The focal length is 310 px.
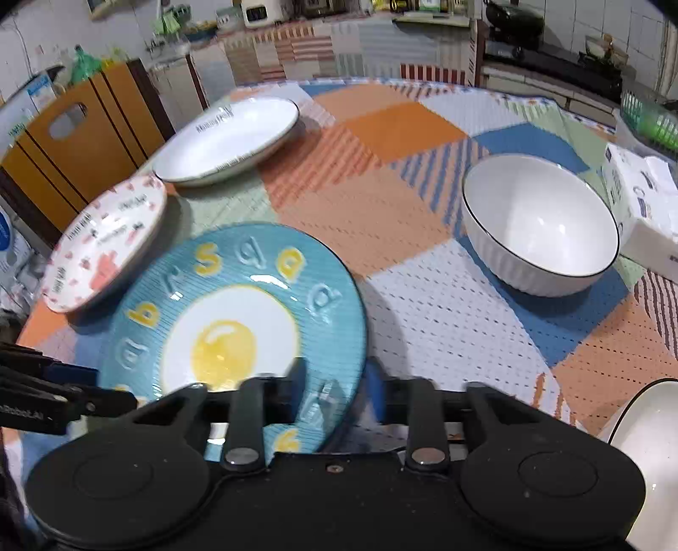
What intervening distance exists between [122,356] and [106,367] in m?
0.016

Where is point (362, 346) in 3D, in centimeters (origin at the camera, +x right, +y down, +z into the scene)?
(1.5, 2.8, 16.7)

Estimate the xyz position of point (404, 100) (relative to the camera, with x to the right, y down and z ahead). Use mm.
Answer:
(103, -280, 391)

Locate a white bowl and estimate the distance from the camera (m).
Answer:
[538,224], 0.208 m

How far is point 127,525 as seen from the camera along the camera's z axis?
0.102 feet

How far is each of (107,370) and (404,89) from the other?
524mm

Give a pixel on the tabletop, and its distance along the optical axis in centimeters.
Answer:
(423,211), 25.8 centimeters

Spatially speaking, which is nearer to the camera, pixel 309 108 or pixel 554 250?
pixel 554 250

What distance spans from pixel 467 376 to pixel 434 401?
0.369 feet

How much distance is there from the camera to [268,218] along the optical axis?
0.936 ft

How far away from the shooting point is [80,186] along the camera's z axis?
0.460 m

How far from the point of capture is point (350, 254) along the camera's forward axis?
244 millimetres

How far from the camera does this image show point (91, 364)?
22.7 cm

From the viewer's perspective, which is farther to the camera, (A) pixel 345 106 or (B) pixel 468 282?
(A) pixel 345 106

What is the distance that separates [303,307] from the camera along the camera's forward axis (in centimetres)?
21.2

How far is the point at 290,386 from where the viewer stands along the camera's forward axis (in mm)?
100

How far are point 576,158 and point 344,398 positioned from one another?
38.3cm

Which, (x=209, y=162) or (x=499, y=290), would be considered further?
(x=209, y=162)

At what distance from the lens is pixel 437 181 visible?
279 millimetres
